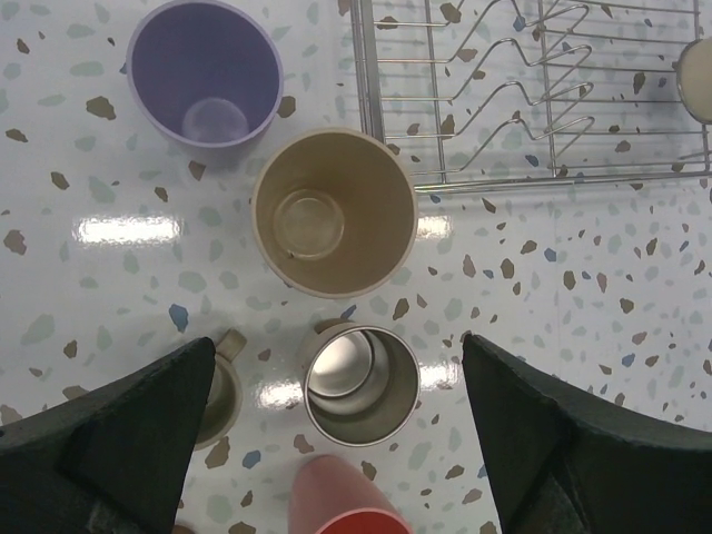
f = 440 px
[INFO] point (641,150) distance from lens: 445 mm
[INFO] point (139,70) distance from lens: 226 mm
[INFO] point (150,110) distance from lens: 235 mm
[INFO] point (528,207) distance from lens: 406 mm
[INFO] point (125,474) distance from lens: 89 mm
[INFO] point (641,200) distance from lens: 446 mm
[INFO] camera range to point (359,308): 361 mm
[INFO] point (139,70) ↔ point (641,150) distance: 461 mm
